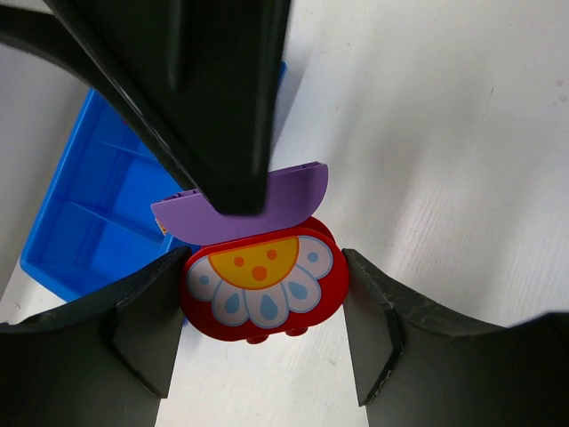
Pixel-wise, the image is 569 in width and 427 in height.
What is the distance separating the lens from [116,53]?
0.236ft

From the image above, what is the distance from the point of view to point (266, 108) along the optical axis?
8.2 cm

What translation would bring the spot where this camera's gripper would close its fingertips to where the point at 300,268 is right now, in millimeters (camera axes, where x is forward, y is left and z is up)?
(-24, -13, -2)

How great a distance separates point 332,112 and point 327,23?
0.382ft

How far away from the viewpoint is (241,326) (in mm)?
129

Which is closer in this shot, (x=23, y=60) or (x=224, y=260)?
(x=224, y=260)

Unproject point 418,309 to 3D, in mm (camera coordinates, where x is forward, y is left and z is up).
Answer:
(81, -33, -21)

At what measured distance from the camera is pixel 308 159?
38.7cm

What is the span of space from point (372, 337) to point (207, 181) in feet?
0.201

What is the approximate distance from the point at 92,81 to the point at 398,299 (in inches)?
5.86

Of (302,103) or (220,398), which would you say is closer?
(220,398)

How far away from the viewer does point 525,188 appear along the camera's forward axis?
0.305 meters

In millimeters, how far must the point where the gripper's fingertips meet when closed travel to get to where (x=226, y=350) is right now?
268

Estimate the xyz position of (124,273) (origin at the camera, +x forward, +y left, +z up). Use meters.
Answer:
(0.445, 0.196, -0.072)

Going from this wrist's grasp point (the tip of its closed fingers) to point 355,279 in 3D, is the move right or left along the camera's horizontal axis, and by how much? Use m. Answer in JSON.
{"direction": "right", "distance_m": 0.032}

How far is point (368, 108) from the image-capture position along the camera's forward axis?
37.3cm

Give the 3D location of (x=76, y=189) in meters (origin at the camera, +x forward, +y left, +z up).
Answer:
(0.430, 0.251, 0.035)

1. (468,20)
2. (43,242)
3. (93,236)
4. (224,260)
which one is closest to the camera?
(224,260)

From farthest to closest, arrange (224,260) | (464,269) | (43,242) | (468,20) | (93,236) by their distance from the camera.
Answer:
(93,236) → (43,242) → (468,20) → (464,269) → (224,260)

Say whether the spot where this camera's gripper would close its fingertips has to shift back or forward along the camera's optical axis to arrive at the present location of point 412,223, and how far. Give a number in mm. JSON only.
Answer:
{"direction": "forward", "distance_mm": 185}

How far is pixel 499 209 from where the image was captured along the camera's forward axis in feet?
1.017

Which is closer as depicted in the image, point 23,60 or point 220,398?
point 220,398

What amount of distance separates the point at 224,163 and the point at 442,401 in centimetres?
6.4

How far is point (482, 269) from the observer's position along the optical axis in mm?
306

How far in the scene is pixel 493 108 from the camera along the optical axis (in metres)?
0.327

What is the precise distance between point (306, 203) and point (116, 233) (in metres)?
0.411

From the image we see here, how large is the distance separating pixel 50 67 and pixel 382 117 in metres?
0.485
